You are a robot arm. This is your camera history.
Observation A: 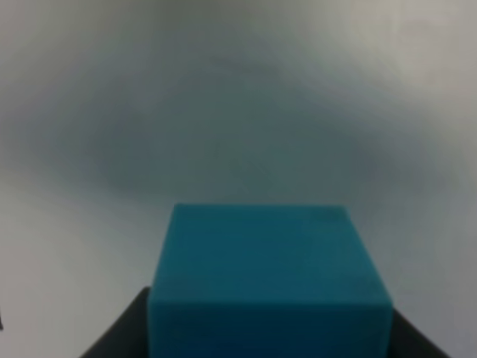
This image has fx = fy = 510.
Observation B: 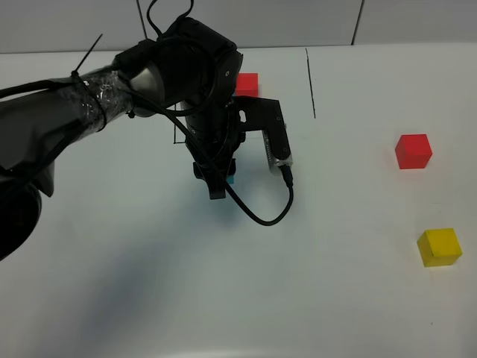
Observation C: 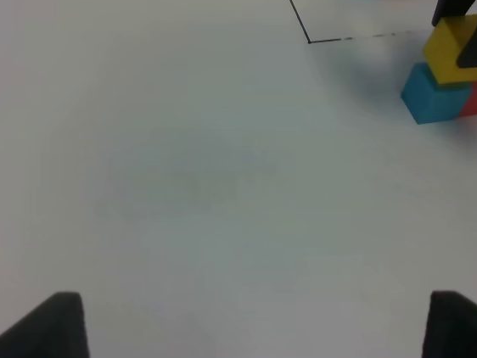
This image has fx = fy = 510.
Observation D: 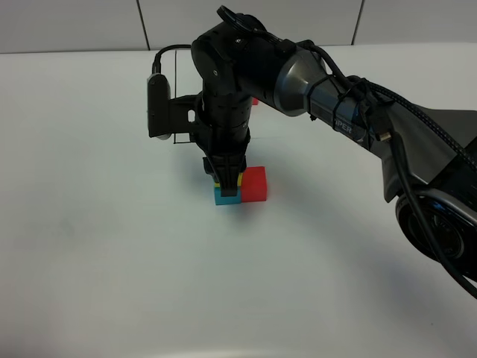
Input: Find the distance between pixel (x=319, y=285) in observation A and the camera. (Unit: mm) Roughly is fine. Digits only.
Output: 91
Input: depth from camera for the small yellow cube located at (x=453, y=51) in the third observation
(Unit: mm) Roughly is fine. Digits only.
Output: 405
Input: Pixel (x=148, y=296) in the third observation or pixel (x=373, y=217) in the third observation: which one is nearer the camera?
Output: pixel (x=148, y=296) in the third observation
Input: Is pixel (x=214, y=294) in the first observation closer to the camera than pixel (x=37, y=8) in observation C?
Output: Yes
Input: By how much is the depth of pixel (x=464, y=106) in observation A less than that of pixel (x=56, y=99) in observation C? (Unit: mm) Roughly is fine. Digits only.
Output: 297
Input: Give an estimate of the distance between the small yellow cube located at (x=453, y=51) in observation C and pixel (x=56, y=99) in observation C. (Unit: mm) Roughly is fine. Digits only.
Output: 324
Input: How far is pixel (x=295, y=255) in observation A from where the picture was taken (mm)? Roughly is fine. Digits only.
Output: 100
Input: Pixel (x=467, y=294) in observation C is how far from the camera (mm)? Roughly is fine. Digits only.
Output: 370
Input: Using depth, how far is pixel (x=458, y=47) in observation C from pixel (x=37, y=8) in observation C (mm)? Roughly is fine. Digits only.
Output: 380
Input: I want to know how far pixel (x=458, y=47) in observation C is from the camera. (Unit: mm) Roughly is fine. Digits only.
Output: 399
